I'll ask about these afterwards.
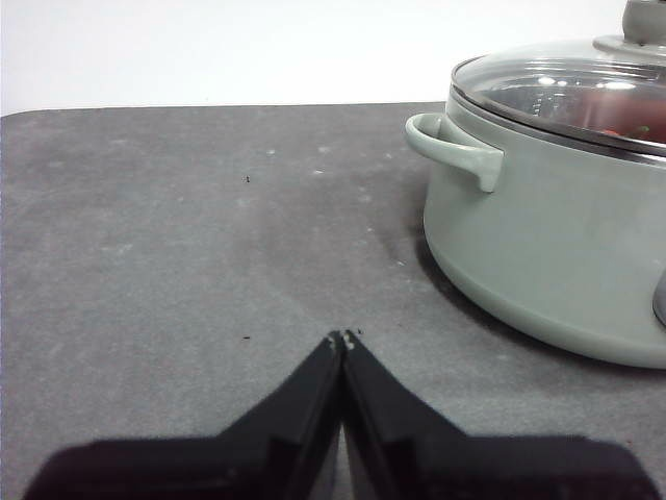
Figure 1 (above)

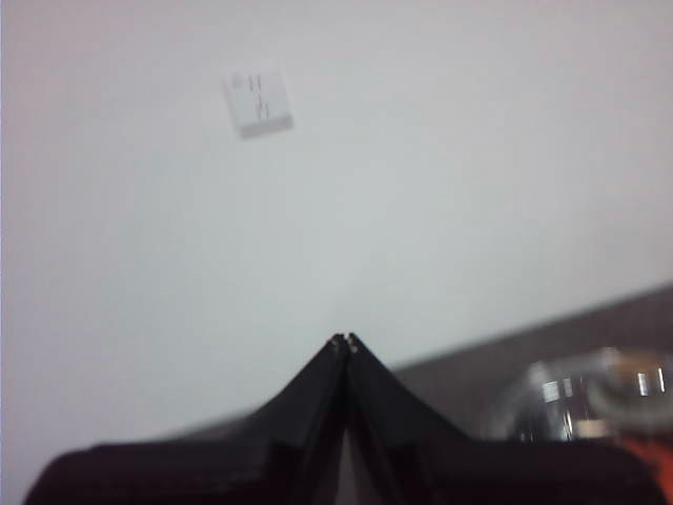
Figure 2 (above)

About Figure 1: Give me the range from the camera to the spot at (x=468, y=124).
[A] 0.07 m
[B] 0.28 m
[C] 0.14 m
[B] 0.28 m
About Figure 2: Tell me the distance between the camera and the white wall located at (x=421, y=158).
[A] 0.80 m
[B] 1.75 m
[A] 0.80 m
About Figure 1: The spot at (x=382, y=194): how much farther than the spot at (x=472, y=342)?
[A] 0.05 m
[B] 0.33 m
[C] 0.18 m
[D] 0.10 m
[C] 0.18 m
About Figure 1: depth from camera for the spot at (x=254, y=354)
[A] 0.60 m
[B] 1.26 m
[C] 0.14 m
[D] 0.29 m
[D] 0.29 m
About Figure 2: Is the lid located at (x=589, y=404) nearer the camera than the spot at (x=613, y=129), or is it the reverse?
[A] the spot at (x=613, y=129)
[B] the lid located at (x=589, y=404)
[B] the lid located at (x=589, y=404)
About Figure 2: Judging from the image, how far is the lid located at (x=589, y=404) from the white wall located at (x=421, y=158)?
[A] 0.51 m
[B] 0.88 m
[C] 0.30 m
[A] 0.51 m
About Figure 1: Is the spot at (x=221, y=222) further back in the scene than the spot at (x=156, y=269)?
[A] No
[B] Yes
[B] Yes
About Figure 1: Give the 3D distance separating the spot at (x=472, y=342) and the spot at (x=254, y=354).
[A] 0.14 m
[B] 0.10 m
[A] 0.14 m
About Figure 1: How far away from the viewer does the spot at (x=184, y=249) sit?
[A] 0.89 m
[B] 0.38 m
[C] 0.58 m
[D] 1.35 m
[B] 0.38 m
